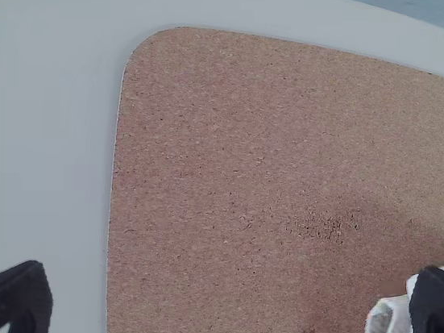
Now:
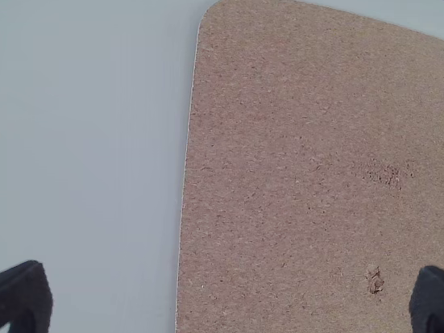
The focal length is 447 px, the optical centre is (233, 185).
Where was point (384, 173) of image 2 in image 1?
[324, 227]
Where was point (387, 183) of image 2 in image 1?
[327, 238]
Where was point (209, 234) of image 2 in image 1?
[135, 297]
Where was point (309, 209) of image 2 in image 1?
[238, 270]
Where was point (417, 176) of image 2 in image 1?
[363, 227]
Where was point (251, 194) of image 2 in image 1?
[176, 256]
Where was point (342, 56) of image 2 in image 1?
[282, 96]
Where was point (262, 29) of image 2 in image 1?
[193, 70]
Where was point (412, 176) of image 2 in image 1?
[356, 227]
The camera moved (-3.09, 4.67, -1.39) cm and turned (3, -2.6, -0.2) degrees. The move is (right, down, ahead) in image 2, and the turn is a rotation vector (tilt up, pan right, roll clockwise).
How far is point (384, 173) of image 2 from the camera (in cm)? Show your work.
Match in image 1: (324, 227)
Lens distortion: too large to triangulate
Depth ~ 27.3 cm
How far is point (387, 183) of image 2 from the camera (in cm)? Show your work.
Match in image 1: (327, 238)
Lens distortion: too large to triangulate
Depth ~ 27.2 cm
